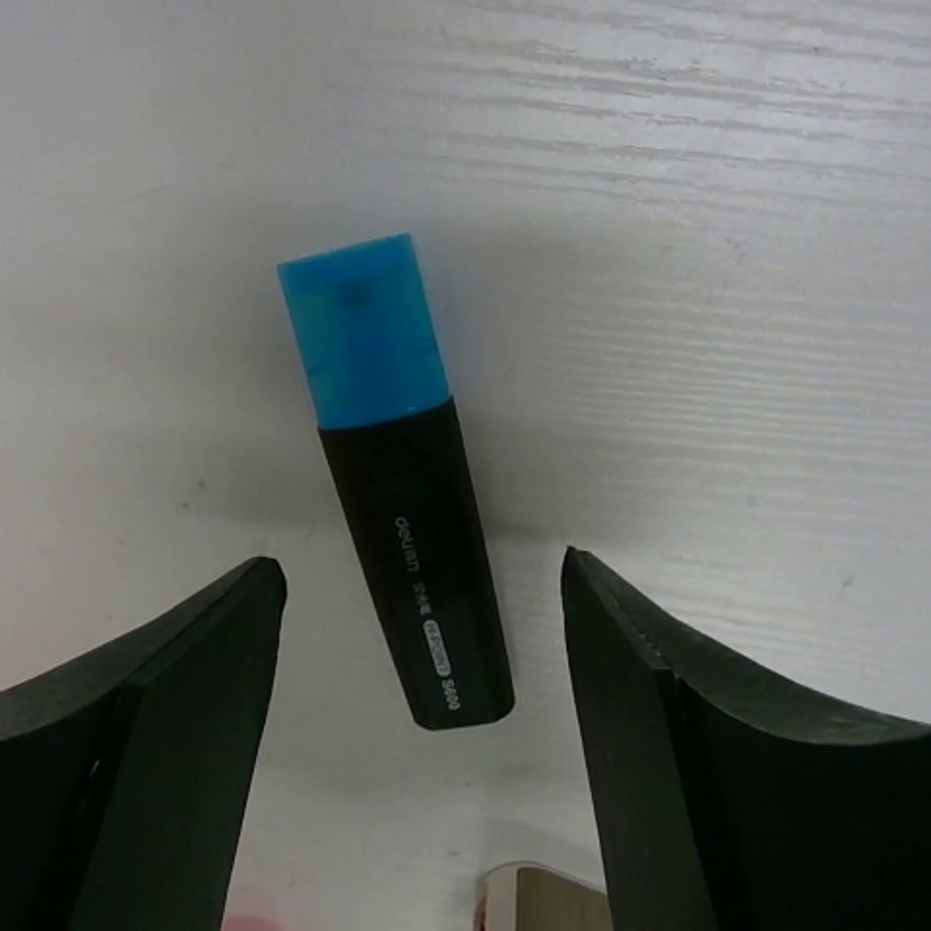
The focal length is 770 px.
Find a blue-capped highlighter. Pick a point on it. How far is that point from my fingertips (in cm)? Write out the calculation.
Where the fingertips would meet: pixel (421, 569), depth ≈ 14.9 cm
Blue-capped highlighter: pixel (390, 431), depth ≈ 14.5 cm
Ahead = object depth - fingertip depth = 14.5 - 14.9 = -0.4 cm
Right of the fingertips ≈ -0.6 cm
Down from the fingertips ≈ -2.7 cm
Straight-line distance = √(ahead² + right² + down²) = √((-0.4)² + (-0.6)² + (-2.7)²) = 2.8 cm
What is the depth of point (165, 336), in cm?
16.0
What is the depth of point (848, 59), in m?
0.134
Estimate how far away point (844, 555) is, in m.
0.163
